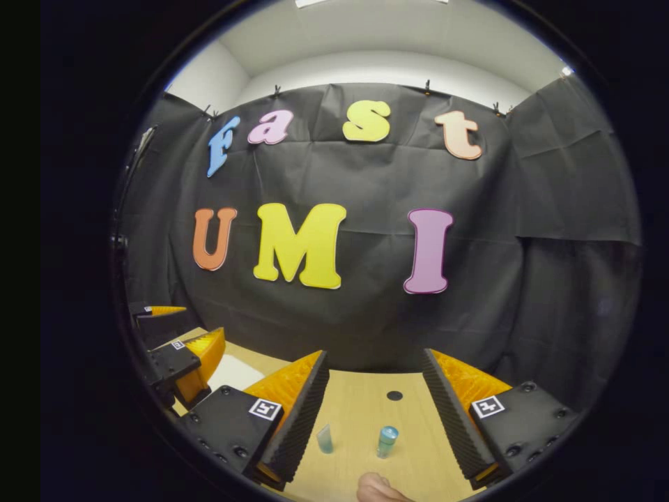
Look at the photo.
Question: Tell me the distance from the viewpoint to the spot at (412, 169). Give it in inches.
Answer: 29.7 in

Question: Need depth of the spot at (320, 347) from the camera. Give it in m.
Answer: 0.809 m

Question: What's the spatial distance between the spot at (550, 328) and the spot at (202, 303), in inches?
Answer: 60.1 in

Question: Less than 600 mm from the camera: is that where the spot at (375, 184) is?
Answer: no

